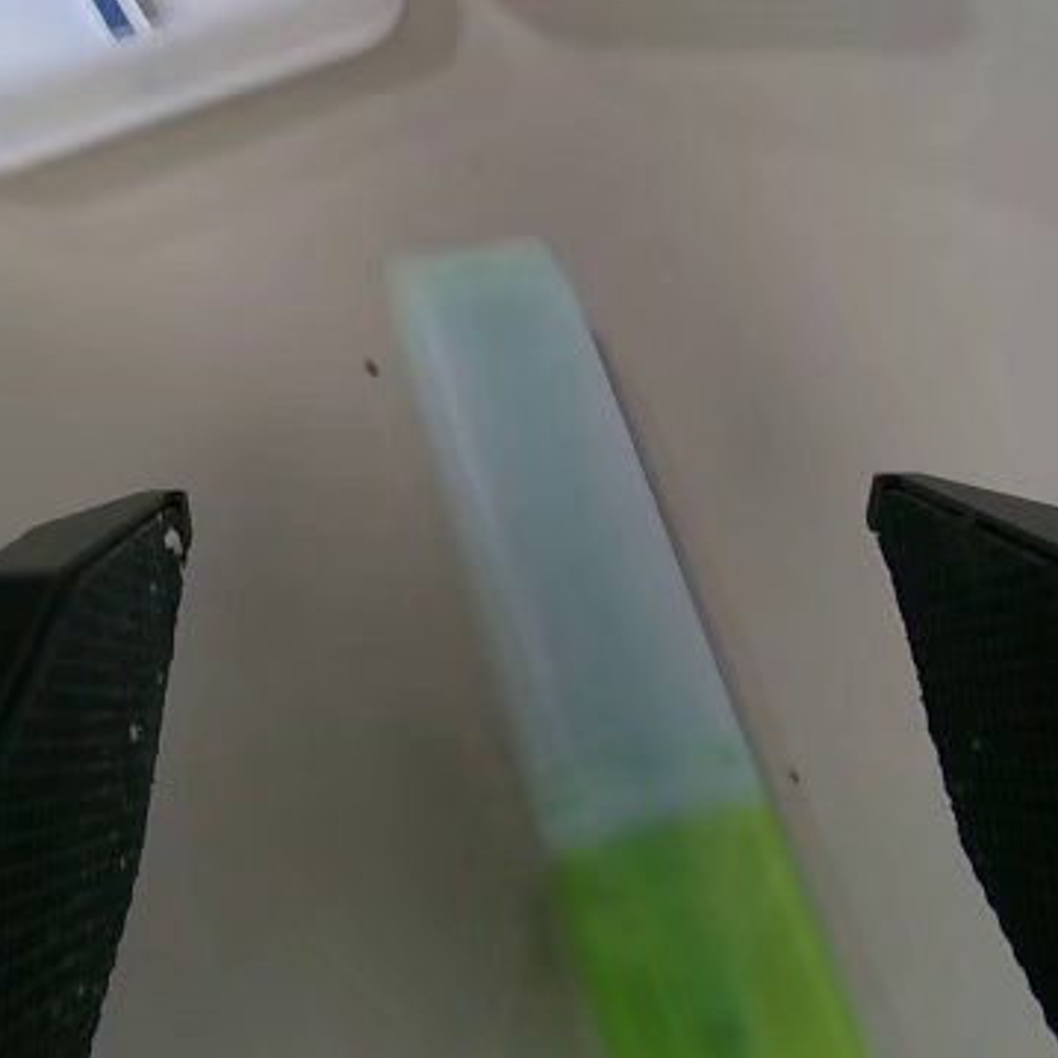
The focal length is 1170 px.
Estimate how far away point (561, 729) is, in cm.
14.9
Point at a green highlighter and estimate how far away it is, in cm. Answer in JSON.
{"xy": [702, 956], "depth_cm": 13.8}
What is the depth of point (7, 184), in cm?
17.2
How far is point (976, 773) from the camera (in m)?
0.084
